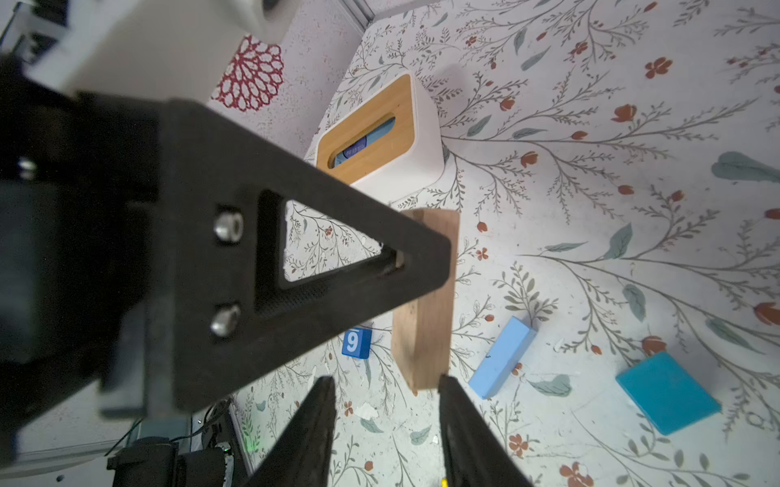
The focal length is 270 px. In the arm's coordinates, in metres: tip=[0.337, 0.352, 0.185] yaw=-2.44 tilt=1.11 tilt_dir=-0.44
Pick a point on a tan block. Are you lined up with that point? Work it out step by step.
Tan block: pixel (421, 341)
Going straight down, the gripper lands at: (384, 391)
Offset right in the picture ≈ 0.017 m
Offset up in the picture ≈ 0.013 m
Picture right, in the arm's axes = (cos(yaw), sin(yaw)) = (cos(-2.44), sin(-2.44)) = (-0.764, -0.645)
Picture up, in the arm's axes = (-sin(yaw), cos(yaw)) = (0.645, -0.764)
Move = offset right × picture right + offset up × picture up = 0.017 × (-0.764, -0.645) + 0.013 × (0.645, -0.764) = (-0.005, -0.021) m
New position = tip + move = (0.337, 0.352) + (-0.005, -0.021) = (0.332, 0.331) m
Distance to move = √((-0.005)² + (-0.021)²) = 0.022 m
Lined up (within 0.02 m)? 0.022 ≥ 0.02, so no
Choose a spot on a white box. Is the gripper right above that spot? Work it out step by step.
White box: pixel (421, 138)
Going straight down, the gripper lands at: (384, 391)
Offset right in the picture ≈ -0.034 m (measured in the arm's xy plane; from this camera angle, the point appears right of the landing spot)
Offset up in the picture ≈ 0.219 m
Picture right, in the arm's axes = (cos(yaw), sin(yaw)) = (cos(-2.44), sin(-2.44)) = (-0.764, -0.645)
Picture up, in the arm's axes = (-sin(yaw), cos(yaw)) = (0.645, -0.764)
Move = offset right × picture right + offset up × picture up = -0.034 × (-0.764, -0.645) + 0.219 × (0.645, -0.764) = (0.167, -0.145) m
New position = tip + move = (0.337, 0.352) + (0.167, -0.145) = (0.504, 0.207) m
Distance to move = √(0.167² + (-0.145)²) = 0.221 m
Lined up (within 0.02 m)? 0.221 ≥ 0.02, so no
